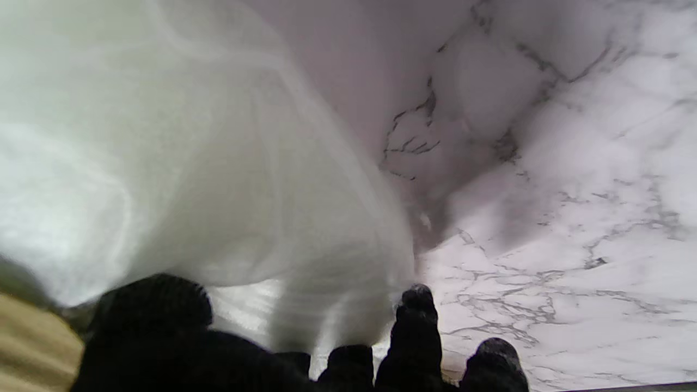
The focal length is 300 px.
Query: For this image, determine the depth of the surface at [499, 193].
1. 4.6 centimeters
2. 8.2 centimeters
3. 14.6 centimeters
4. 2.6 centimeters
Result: 3.
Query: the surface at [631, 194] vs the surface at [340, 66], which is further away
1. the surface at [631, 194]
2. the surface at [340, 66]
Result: 1.
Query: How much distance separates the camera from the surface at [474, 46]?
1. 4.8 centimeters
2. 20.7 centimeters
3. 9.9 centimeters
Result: 3.
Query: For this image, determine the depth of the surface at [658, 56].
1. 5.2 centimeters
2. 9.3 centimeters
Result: 2.
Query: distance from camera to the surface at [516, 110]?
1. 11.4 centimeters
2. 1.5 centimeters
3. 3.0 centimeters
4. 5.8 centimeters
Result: 1.
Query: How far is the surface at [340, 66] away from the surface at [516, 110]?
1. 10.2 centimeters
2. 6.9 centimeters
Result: 2.
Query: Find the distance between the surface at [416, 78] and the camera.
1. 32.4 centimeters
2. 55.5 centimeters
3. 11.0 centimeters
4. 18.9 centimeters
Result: 3.
